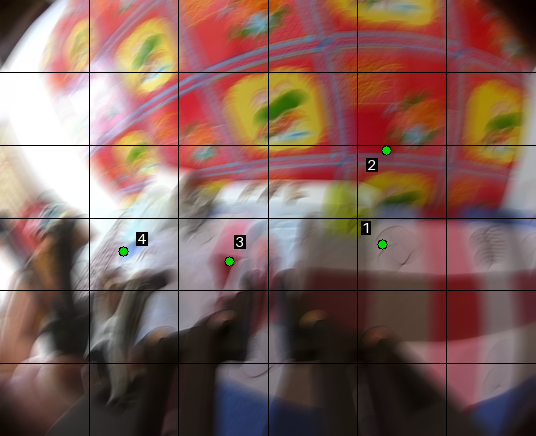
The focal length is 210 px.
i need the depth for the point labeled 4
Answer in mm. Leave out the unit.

379

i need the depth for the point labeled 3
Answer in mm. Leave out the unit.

276

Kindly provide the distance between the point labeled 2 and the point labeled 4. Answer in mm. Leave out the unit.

519

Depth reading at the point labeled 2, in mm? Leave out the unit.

207

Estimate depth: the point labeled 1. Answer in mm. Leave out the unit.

223

